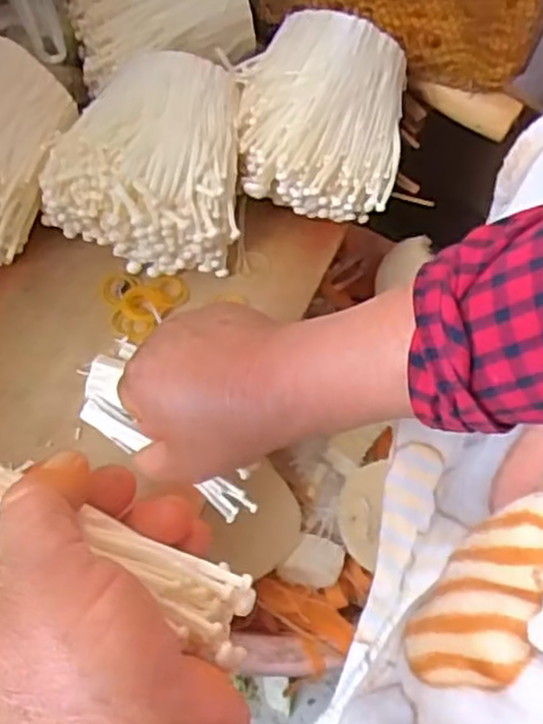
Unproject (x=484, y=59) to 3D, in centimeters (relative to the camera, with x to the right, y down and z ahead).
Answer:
(14.3, -20.4, 53.8)

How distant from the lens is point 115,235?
0.478m

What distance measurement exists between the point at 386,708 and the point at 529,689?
0.057 metres

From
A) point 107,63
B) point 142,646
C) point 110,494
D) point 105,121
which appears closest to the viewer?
point 142,646

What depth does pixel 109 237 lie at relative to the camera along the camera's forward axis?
480 mm

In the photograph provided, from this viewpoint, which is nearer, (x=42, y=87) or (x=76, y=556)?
(x=76, y=556)

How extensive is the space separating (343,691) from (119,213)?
302 millimetres

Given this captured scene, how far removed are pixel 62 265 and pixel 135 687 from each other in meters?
0.354

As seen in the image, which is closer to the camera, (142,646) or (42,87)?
(142,646)

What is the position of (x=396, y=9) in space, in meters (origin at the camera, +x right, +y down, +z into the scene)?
(0.085, -0.241, 0.544)

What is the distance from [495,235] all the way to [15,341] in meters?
0.293

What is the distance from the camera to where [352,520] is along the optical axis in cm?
54.3

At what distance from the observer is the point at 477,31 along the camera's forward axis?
0.543m

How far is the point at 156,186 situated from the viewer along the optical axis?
0.459 meters

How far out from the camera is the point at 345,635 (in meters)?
0.510

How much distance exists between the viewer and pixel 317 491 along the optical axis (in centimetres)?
56.5

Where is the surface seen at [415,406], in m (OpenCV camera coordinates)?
(0.063, 0.020, 0.336)

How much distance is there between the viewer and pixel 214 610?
245 millimetres

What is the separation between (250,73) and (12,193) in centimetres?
17.1

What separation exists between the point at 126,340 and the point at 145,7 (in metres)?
0.220

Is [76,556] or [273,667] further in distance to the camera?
[273,667]

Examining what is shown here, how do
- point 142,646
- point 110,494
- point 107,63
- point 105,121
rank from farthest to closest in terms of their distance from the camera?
1. point 107,63
2. point 105,121
3. point 110,494
4. point 142,646

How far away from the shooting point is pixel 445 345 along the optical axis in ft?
1.019
